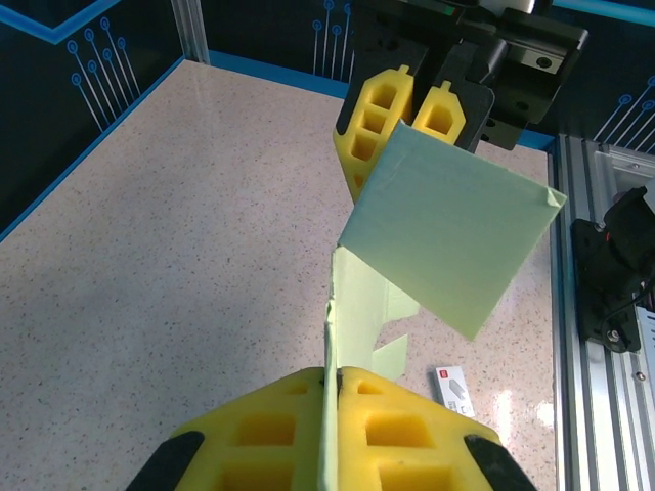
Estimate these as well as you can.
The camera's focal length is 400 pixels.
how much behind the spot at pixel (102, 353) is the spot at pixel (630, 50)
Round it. 15 centimetres
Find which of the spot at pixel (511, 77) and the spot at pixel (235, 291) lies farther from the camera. The spot at pixel (235, 291)
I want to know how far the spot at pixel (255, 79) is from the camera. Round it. 75 centimetres
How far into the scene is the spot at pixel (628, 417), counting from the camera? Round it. 44 centimetres
